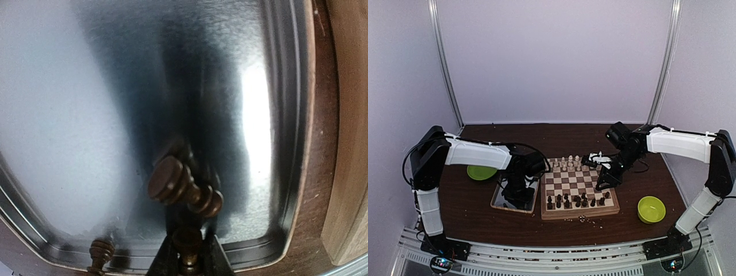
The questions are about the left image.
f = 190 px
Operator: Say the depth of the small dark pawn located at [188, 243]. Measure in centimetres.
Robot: I'd say 7.3 cm.
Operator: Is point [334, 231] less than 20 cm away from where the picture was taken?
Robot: yep
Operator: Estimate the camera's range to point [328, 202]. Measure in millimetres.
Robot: Estimated at 83 mm.
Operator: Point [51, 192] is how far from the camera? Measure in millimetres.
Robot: Depth: 79 mm.
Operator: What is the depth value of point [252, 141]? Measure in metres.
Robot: Roughly 0.063 m from the viewpoint.
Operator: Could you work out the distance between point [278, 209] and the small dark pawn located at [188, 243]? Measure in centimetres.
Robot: They're about 4.4 cm apart.
